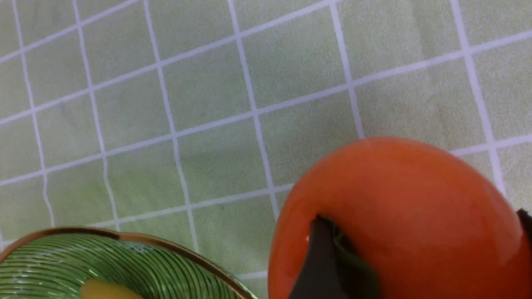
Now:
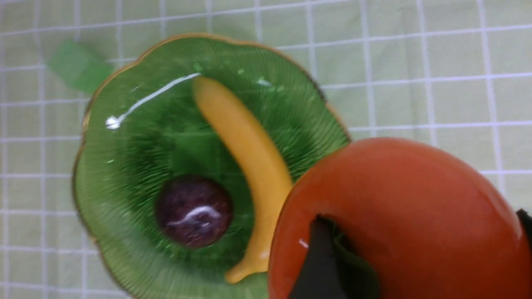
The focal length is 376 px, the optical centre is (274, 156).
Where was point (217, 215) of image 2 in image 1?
out of view
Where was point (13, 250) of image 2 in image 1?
out of view
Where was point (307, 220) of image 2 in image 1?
on the gripper
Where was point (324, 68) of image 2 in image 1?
hidden
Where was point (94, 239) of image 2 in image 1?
out of view
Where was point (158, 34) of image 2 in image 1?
[39, 198]
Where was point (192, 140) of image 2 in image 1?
out of view
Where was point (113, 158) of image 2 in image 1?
out of view
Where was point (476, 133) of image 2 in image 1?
out of view
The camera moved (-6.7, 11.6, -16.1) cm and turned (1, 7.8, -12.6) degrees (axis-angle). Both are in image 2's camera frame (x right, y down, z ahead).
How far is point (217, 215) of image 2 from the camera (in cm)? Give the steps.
Match in image 1: out of view, so can't triangulate
Estimated depth ≈ 29.9 cm
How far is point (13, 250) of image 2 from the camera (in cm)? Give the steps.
Match in image 1: out of view, so can't triangulate
Estimated depth ≈ 40.3 cm
